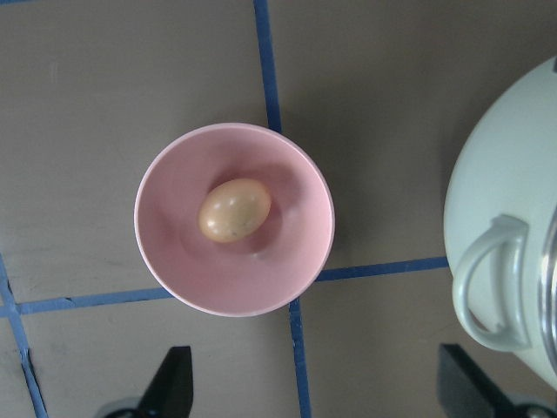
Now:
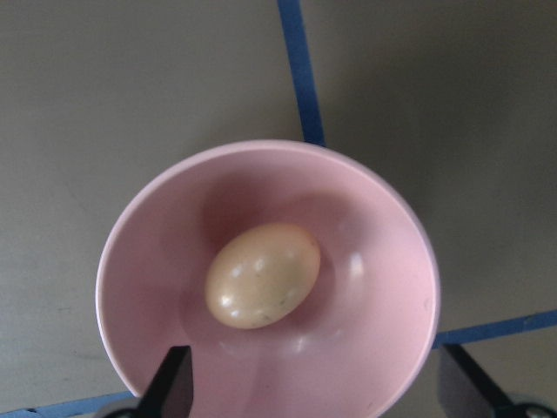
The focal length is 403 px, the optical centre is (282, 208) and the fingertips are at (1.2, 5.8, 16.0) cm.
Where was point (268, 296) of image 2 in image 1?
[236, 221]
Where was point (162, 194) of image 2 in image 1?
[179, 149]
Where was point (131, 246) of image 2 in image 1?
[157, 180]
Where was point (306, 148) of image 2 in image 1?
[270, 133]
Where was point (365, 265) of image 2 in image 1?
[299, 213]
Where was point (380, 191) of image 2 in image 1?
[310, 166]
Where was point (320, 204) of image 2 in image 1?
[275, 170]
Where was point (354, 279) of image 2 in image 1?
[292, 221]
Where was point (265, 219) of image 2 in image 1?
[240, 178]
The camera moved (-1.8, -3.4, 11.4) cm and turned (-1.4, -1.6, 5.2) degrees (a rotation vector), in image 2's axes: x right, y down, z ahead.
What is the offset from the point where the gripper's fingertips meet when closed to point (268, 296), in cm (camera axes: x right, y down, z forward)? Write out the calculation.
Match in image 1: (236, 221)
Lens distortion: small
Corrected for the turn = (236, 221) rotated by (1.4, 1.6, -5.2) degrees = (248, 215)
Disparity in y = 215 − 296 = -81 px
Pixels from centre = 215 − 208 = 7 px
Depth = (focal length × move down − pixels from centre × move ahead) / disparity = (403 × (-3.4) − 7 × 11.4) / (-81) = (-1370.2 − 79.8) / (-81) = -1450 / (-81) = 17.9 cm
Right of the camera = (x − centre x) × depth / focal length = (268 − 282) × 17.9 / 403 = -0.6 cm
Down from the camera = (y − centre y) × depth / focal length = (296 − 208) × 17.9 / 403 = 3.9 cm
Offset = (right, down, depth) − fingertips = (-0.6, 3.9, 17.9) − (1.2, 5.8, 16.0) = (-1.8, -1.9, 1.9) cm
If I closed now, would that point be between the fingertips? no
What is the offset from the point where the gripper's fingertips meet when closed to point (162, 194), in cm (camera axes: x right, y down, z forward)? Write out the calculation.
Match in image 1: (179, 149)
Lens distortion: small
Corrected for the turn = (179, 149) rotated by (1.4, 1.6, -5.2) degrees = (185, 148)
Disparity in y = 148 − 194 = -46 px
Pixels from centre = 148 − 208 = -60 px
Depth = (focal length × move down − pixels from centre × move ahead) / disparity = (403 × (-3.4) − (-60) × 11.4) / (-46) = (-1370.2 − (-684)) / (-46) = -686.2 / (-46) = 14.9 cm
Right of the camera = (x − centre x) × depth / focal length = (162 − 282) × 14.9 / 403 = -4.4 cm
Down from the camera = (y − centre y) × depth / focal length = (194 − 208) × 14.9 / 403 = -0.5 cm
Offset = (right, down, depth) − fingertips = (-4.4, -0.5, 14.9) − (1.2, 5.8, 16.0) = (-5.6, -6.3, -1.1) cm
If I closed now, would that point be between the fingertips? no
